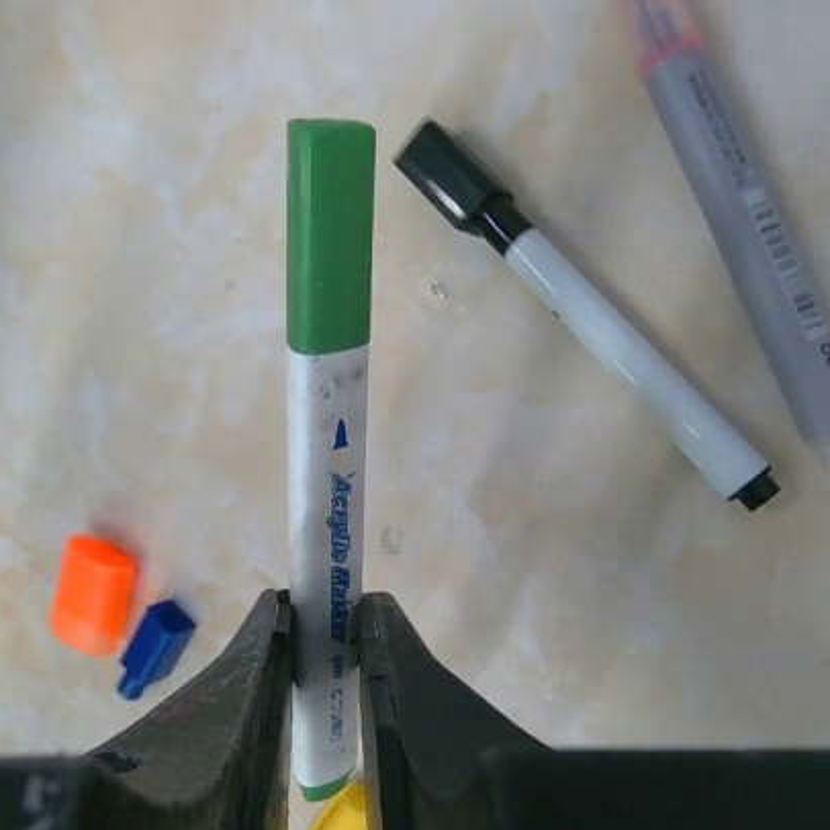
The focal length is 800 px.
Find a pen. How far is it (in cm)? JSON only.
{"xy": [471, 199], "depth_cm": 16.6}
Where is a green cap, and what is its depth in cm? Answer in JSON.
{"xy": [330, 152], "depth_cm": 10.3}
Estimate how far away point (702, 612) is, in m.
0.164
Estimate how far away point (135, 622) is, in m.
0.254
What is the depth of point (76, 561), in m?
0.248
